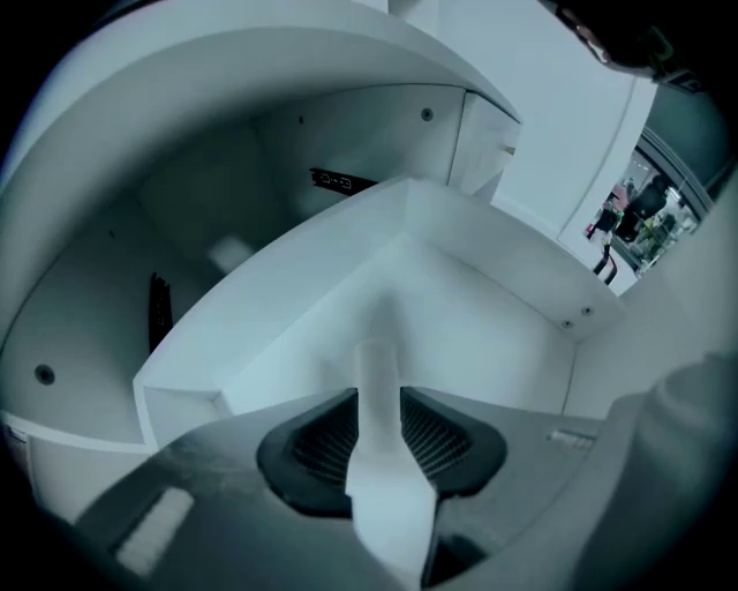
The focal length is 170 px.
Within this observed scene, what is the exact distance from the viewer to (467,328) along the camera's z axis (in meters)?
0.22

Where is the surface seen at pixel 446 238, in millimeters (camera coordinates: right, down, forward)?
(128, -100, 274)

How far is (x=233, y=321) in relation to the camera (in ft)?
0.54

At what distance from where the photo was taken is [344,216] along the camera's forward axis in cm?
21.2

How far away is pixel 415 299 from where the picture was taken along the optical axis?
0.24 meters

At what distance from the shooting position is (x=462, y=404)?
2.95 inches

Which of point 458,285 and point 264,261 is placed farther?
point 458,285

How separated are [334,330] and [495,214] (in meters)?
0.28

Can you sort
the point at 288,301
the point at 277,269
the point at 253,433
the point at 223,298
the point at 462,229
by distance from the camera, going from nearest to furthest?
the point at 253,433, the point at 223,298, the point at 277,269, the point at 288,301, the point at 462,229

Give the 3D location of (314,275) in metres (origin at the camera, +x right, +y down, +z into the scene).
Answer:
(-0.076, -0.029, 0.223)

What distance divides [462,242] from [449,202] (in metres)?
0.07

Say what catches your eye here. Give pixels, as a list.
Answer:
- pale blurred strip [379,352]

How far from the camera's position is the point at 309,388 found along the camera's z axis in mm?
185

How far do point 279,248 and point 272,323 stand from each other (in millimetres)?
98

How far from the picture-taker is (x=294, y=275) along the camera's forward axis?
20.1cm

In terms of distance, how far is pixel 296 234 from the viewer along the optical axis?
0.18 m

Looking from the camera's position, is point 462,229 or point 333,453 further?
point 462,229

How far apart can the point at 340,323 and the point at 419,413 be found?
6.28 inches
